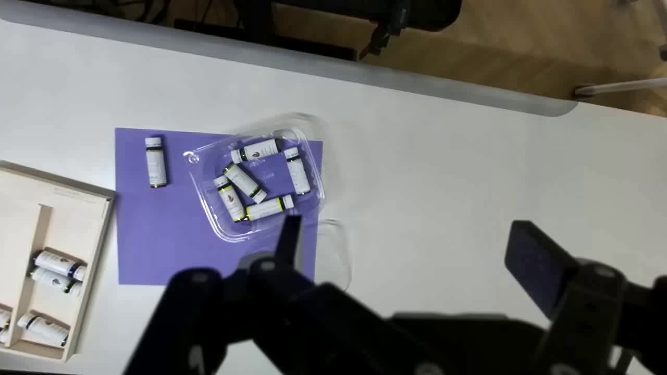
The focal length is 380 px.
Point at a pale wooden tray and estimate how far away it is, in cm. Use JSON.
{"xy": [93, 235], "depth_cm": 61.1}
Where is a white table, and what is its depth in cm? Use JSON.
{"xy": [443, 156], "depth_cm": 67.4}
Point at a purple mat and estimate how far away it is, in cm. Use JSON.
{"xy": [156, 235], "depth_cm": 63.0}
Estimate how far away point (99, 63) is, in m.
0.583
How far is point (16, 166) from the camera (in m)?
0.584
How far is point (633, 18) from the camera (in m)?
1.565
